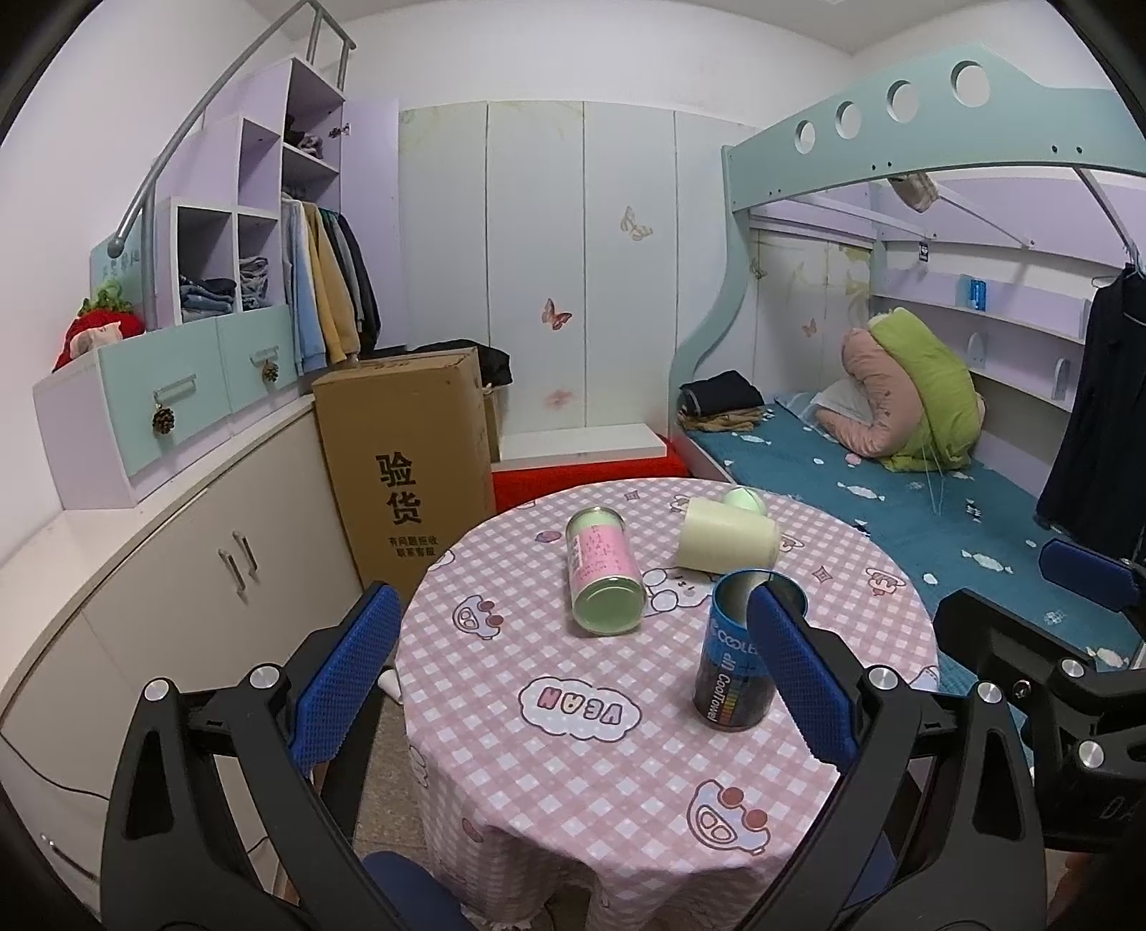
Operator: Let's figure out how wide the pink can is.
(A) 0.062 meters
(B) 0.020 meters
(C) 0.035 meters
(D) 0.110 meters
Robot: A
